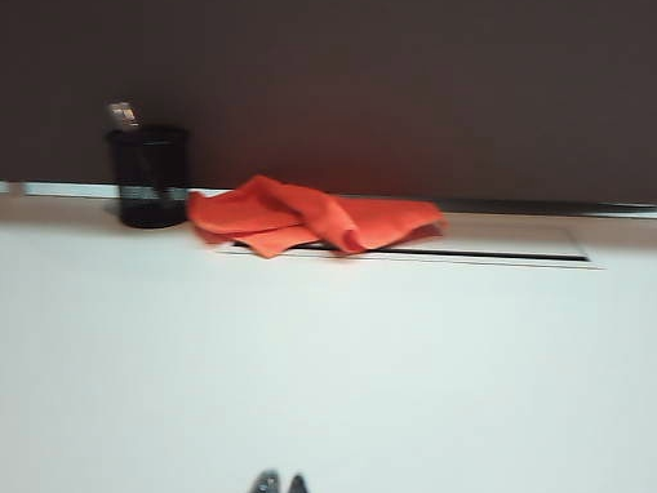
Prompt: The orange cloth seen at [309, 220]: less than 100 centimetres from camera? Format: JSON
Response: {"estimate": true}

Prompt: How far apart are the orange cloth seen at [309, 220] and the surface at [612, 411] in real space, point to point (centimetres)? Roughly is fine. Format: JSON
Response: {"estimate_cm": 38}

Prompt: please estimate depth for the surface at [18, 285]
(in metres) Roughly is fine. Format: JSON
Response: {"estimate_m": 0.56}

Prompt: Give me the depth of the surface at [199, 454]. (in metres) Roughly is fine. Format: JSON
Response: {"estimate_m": 0.35}

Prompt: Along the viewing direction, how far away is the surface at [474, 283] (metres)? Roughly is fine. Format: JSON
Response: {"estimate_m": 0.57}

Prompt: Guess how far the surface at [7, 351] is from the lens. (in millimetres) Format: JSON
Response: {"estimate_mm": 456}

